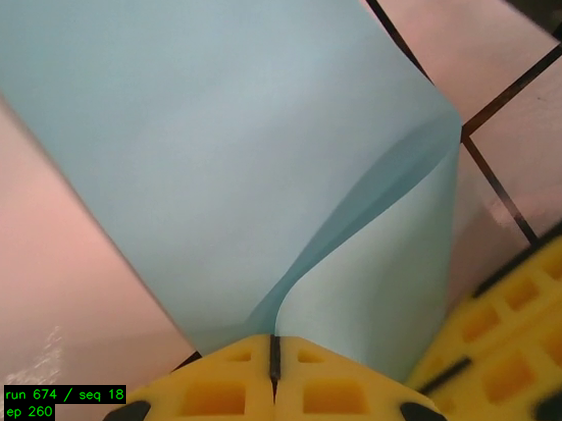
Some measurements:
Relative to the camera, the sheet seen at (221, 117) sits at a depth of 10.4cm.
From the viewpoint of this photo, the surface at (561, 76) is 15.7cm away.
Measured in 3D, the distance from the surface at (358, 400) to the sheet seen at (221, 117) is 7.2cm.
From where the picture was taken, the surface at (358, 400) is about 7.0cm away.
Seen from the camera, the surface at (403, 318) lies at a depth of 11.1cm.
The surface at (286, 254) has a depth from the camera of 10.3cm.
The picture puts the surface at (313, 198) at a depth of 10.9cm.
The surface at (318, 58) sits 11.8cm from the camera.
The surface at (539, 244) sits 10.5cm from the camera.
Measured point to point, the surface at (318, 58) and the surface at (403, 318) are 7.8cm apart.
